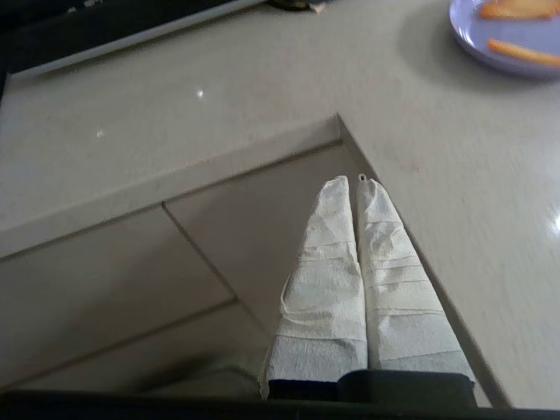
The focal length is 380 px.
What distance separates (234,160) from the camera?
1.344ft

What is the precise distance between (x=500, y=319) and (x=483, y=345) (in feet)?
0.081

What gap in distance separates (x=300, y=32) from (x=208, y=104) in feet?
0.528

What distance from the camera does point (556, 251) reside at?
0.283m

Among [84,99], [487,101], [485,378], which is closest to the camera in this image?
[485,378]

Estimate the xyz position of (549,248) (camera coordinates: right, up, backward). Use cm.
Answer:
(22.0, -3.1, -28.6)

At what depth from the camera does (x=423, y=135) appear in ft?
1.211

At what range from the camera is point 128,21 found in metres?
0.481

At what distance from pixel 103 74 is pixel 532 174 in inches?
20.70

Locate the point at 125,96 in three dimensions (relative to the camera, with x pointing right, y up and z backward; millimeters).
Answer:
(-192, 142, -487)

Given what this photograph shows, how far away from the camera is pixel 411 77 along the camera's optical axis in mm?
413

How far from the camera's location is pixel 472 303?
275 mm

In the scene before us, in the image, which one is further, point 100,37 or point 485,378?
point 100,37

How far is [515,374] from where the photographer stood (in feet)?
0.803

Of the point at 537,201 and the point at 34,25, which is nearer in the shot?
the point at 537,201

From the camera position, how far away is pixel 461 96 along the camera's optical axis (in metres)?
0.387

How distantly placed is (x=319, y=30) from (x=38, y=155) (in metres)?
0.373

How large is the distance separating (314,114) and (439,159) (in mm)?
142

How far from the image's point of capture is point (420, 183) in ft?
1.117

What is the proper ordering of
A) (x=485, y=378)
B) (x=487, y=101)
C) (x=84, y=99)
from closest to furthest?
(x=485, y=378) → (x=487, y=101) → (x=84, y=99)

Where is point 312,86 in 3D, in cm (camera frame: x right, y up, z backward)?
(3.9, 14.3, -43.4)

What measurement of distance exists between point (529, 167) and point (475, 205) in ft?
0.225
